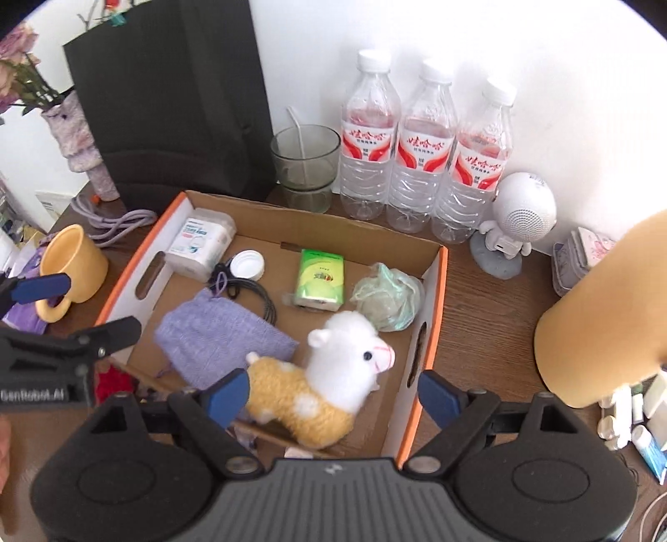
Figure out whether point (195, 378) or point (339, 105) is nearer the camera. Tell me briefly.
Point (195, 378), by the look of it.

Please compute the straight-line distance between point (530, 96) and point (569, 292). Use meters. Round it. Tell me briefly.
Around 0.22 m.

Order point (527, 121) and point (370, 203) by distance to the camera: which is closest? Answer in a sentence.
The closer one is point (527, 121).

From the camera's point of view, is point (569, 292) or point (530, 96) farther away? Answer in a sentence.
Point (569, 292) is further away.

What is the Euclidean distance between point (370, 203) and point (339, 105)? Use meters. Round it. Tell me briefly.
About 0.14 m.

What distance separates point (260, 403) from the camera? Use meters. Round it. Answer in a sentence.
That's 0.25 m.

